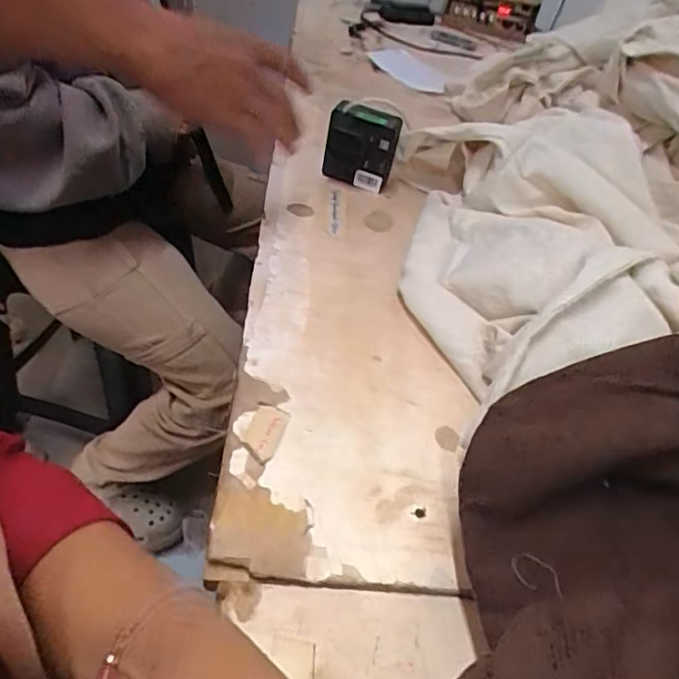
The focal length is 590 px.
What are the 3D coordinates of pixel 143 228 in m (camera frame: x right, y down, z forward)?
(-0.291, -0.164, 0.867)

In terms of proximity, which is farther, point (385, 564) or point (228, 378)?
point (228, 378)

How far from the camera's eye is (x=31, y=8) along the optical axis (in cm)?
46.4

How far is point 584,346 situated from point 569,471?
0.357 ft

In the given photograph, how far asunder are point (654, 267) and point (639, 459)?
183 millimetres

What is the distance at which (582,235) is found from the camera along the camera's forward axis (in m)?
0.478

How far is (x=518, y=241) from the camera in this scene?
1.655ft

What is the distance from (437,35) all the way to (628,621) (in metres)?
1.068

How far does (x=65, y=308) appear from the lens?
0.840 meters

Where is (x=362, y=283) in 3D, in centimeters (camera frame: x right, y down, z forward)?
(2.1, -5.1, 52.9)

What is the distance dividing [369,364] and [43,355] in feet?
3.813

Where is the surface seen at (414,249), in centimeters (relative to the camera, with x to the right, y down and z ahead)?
(7.0, -8.4, 54.6)

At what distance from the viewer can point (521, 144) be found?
0.552 m

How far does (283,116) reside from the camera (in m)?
0.511

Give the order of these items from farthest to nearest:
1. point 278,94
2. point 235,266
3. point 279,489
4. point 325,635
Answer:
point 235,266 > point 278,94 > point 279,489 > point 325,635

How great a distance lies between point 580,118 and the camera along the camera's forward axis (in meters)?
0.591

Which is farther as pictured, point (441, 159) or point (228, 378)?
point (228, 378)

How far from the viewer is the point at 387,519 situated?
0.363 meters

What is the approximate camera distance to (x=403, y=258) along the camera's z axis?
542 millimetres

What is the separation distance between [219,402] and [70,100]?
44.0 cm

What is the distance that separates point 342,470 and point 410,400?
8.3 cm

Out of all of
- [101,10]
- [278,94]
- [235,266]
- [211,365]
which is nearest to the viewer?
[101,10]

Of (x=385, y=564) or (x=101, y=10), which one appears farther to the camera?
(x=101, y=10)
